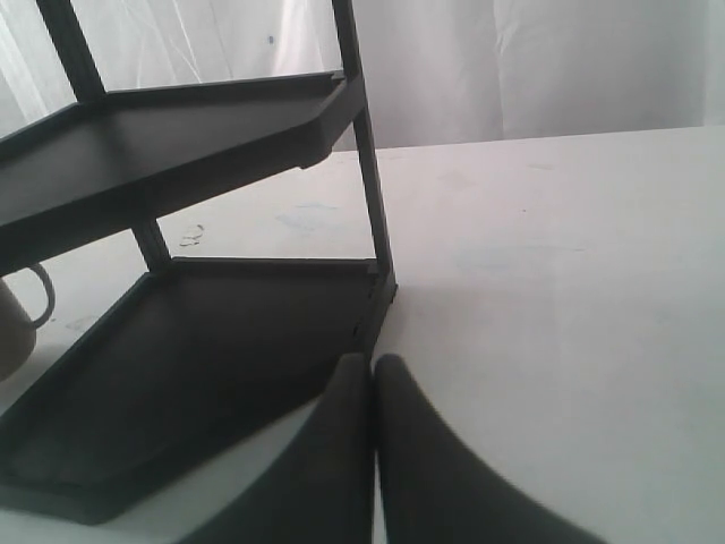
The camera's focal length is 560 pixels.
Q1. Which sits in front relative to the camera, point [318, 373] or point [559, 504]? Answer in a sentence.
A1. Point [559, 504] is closer to the camera.

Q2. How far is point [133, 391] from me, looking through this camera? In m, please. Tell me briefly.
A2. About 0.382 metres from the camera.

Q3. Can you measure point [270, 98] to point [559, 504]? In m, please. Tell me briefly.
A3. approx 0.285 metres

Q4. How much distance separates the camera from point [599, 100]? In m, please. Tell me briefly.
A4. Depth: 0.689 metres.

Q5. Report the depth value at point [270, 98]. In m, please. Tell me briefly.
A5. Estimated at 0.365 metres.

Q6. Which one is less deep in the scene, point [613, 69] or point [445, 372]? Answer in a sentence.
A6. Point [445, 372] is in front.

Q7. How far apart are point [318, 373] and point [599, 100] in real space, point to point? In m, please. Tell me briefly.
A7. Looks like 0.528 metres.

